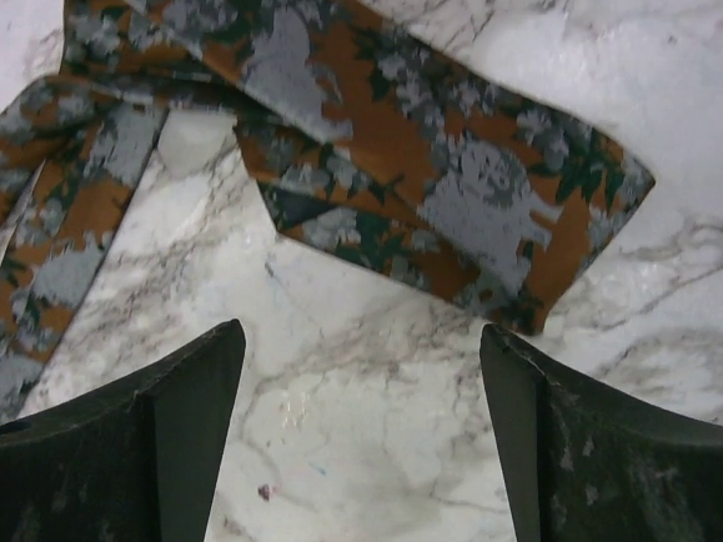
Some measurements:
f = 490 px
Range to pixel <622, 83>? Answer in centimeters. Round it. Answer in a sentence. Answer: The range from the camera to pixel <622, 83> is 17 cm.
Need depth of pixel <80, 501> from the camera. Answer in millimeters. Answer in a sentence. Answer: Pixel <80, 501> appears at a camera distance of 72 mm.
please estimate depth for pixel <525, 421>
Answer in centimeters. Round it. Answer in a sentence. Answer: From the lens, pixel <525, 421> is about 10 cm away.
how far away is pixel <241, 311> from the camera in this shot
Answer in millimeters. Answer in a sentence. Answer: In camera coordinates, pixel <241, 311> has a depth of 236 mm.
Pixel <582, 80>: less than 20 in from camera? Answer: Yes.
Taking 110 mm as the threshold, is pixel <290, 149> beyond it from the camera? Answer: Yes.
